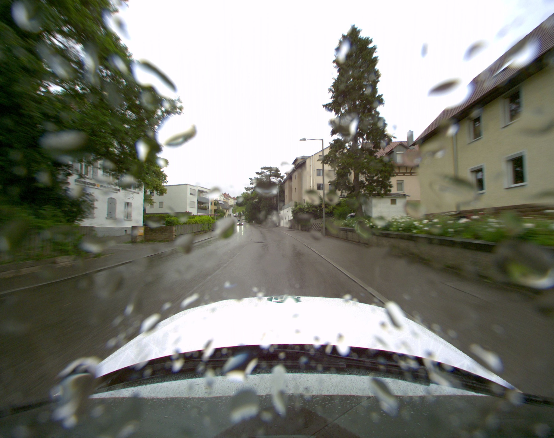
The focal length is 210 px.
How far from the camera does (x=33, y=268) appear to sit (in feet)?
20.2

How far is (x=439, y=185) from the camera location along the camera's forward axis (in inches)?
541

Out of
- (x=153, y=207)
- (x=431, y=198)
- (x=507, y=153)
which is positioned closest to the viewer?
(x=507, y=153)

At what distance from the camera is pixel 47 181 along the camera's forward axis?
677cm

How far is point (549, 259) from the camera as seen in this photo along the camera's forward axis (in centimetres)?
349

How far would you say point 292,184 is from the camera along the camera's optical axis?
47528mm

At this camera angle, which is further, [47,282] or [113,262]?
[113,262]

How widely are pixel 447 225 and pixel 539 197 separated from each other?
6.24 m

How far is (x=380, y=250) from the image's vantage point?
8826 mm

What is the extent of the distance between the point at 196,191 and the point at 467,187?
47.1 metres

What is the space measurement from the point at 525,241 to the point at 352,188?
13972 millimetres

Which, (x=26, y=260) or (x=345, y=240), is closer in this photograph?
(x=26, y=260)

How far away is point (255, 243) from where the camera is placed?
46.9 feet

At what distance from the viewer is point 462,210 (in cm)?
1218

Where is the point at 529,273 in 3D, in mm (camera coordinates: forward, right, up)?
(3761, 4510, -998)

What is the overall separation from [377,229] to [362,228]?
0.86m

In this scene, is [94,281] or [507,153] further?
[507,153]

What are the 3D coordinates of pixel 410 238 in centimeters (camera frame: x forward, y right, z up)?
(704, 442, -70)

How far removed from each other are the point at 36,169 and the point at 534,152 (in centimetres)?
1823

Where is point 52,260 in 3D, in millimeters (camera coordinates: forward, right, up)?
(6687, -7365, -1357)

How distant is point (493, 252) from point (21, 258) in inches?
471

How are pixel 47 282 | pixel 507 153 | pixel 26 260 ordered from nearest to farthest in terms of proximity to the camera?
pixel 47 282, pixel 26 260, pixel 507 153

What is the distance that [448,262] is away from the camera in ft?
18.4
